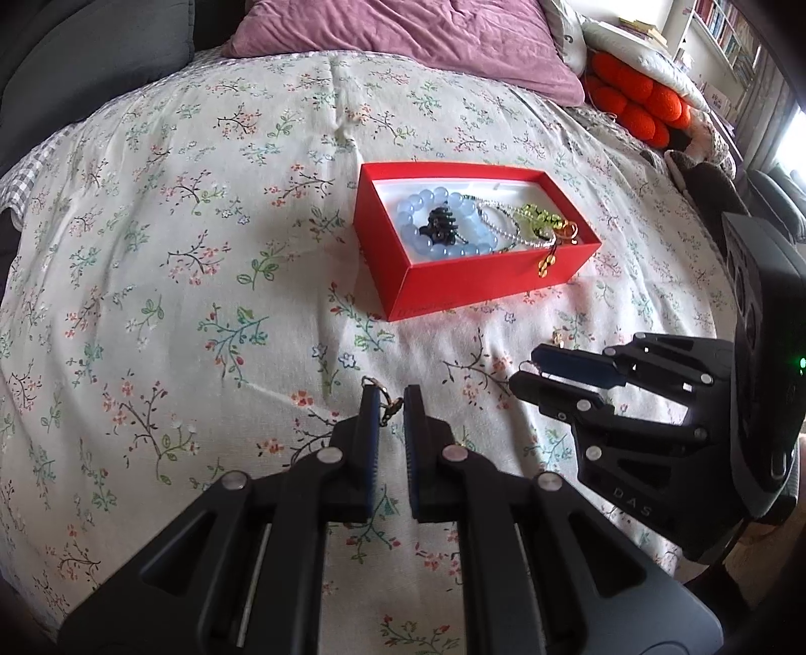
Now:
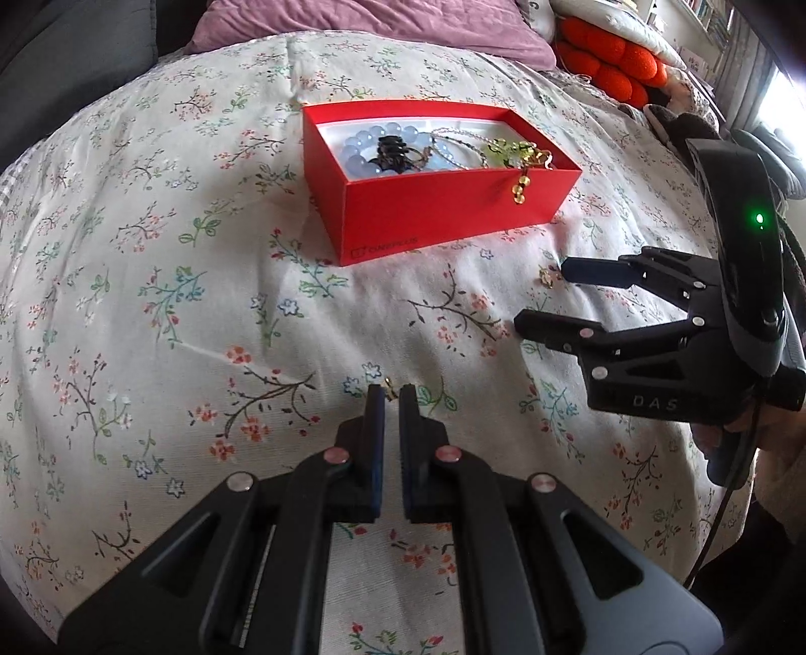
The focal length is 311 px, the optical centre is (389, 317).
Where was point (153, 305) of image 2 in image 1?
[215, 342]
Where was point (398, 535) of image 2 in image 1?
[420, 546]
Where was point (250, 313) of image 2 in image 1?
[312, 361]
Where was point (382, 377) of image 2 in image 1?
hidden
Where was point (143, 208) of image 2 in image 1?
[194, 235]
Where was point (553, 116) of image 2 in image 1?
[579, 163]
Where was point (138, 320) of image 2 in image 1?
[200, 355]
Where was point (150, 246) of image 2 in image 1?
[207, 281]
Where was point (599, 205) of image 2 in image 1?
[612, 264]
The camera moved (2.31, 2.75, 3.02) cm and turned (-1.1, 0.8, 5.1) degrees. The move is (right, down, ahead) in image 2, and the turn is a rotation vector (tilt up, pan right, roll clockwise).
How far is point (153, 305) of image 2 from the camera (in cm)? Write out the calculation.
In image 1: (215, 342)
Lens distortion: too large to triangulate
Depth by eye ≈ 13.1 cm
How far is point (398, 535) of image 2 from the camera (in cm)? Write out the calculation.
In image 1: (420, 546)
Lens distortion: too large to triangulate
Depth by eye ≈ 10.0 cm
